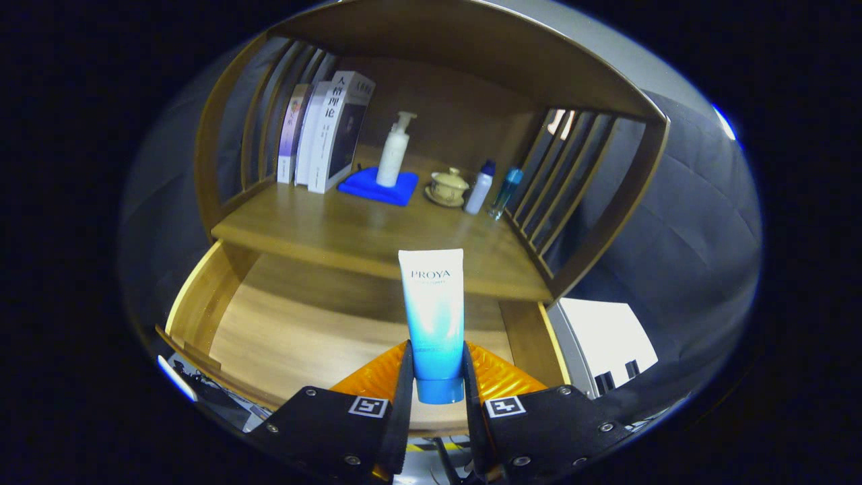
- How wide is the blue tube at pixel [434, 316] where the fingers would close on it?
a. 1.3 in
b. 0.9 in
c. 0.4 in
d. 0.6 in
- a
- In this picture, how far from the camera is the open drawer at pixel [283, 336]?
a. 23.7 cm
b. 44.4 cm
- a
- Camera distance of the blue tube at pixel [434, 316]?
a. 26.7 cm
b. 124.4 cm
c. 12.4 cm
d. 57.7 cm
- c
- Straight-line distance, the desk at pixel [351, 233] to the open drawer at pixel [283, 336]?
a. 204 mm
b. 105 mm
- a
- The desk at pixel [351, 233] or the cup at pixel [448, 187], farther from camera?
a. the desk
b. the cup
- b
